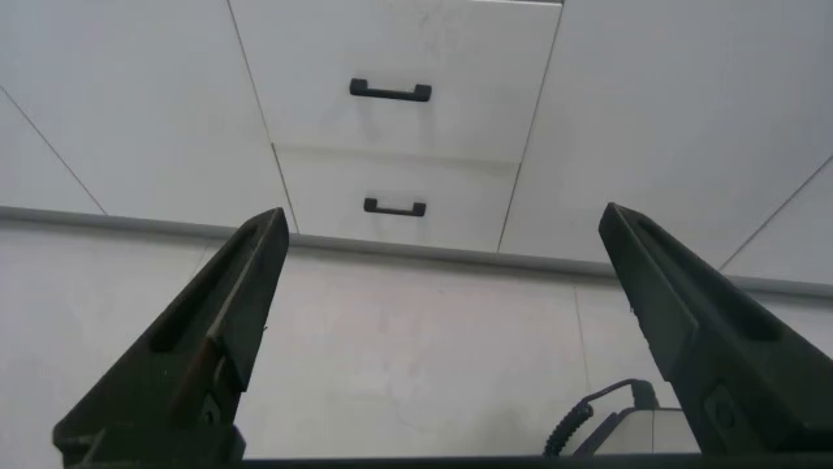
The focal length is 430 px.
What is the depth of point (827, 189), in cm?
60.6
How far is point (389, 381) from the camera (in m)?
0.717
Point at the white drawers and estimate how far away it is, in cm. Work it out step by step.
Pixel: (457, 119)
Opposite edges: (268, 125), (529, 125)
Apparent size = 529 - 268 = 261 px
Physical size ~ 36.2 cm
Depth = focal length * physical size / apparent size = 430 * 36.2 / 261 = 59.6 cm
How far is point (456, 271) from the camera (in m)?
0.855
